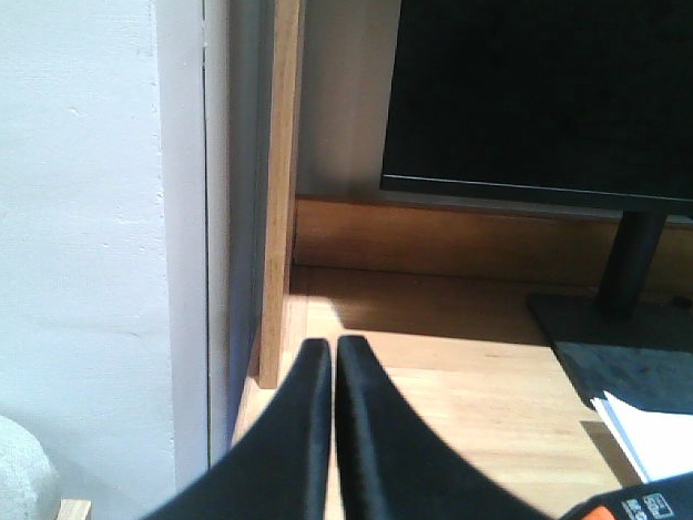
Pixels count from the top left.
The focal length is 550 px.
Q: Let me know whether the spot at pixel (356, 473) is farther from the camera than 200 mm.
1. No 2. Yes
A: 1
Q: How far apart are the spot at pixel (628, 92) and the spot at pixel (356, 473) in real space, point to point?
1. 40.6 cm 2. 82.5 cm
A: 1
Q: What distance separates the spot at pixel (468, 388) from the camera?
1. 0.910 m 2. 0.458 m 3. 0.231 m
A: 2
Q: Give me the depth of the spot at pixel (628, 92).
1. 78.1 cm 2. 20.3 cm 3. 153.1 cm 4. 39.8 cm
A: 4
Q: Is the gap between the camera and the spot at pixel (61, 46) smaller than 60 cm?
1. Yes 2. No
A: 1
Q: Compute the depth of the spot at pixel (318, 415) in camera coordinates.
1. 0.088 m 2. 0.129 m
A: 1
